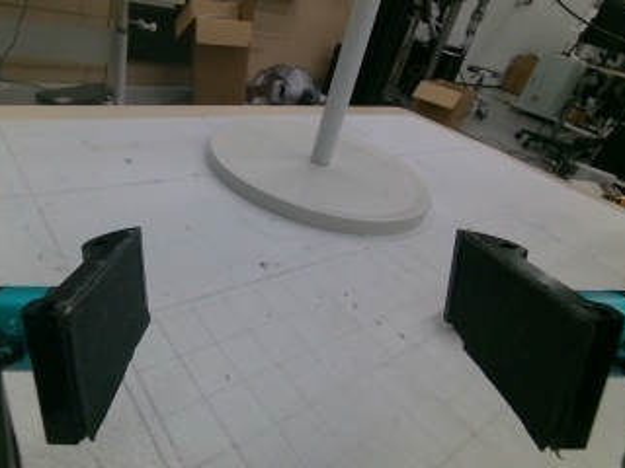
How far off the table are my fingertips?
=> 9.0 centimetres.
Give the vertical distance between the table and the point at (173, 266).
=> 0.0 centimetres.
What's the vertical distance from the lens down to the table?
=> 15.5 centimetres.
